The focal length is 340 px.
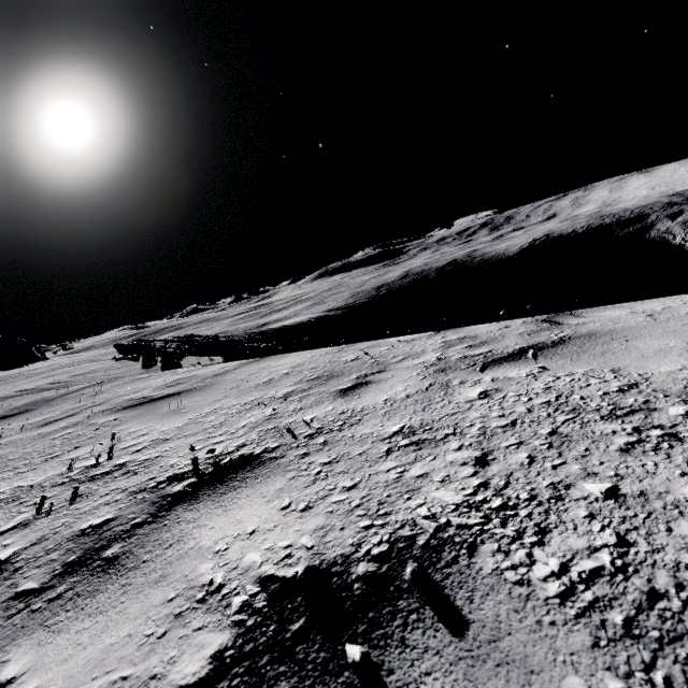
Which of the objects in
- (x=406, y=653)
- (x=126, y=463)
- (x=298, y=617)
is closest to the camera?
(x=406, y=653)

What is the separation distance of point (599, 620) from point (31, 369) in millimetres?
34977

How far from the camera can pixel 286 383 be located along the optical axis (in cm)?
361

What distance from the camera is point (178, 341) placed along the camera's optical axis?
29.5 m

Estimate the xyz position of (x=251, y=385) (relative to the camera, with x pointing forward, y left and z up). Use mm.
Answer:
(3871, 1046, -466)

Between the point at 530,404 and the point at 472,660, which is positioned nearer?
the point at 472,660

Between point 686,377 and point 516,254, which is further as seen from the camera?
point 516,254

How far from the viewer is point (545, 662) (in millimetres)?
599

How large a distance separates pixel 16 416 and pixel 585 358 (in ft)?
26.0

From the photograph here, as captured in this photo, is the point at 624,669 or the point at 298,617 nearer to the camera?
the point at 624,669

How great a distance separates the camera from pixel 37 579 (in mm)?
1214

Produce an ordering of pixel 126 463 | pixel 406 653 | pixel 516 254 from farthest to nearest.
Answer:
pixel 516 254 → pixel 126 463 → pixel 406 653

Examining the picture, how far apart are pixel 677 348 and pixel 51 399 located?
890 centimetres

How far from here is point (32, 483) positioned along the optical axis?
228 centimetres

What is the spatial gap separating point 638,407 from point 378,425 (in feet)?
3.61

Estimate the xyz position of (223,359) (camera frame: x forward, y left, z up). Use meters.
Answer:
(13.59, 4.78, -0.62)

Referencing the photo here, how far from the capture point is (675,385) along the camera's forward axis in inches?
58.1

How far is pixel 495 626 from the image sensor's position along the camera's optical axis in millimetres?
675

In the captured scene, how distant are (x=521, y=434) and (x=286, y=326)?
61.9 metres

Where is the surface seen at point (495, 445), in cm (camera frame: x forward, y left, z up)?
(133, -58, -39)

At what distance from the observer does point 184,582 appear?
3.32 ft

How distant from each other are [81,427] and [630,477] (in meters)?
4.62

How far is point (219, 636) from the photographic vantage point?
2.67ft
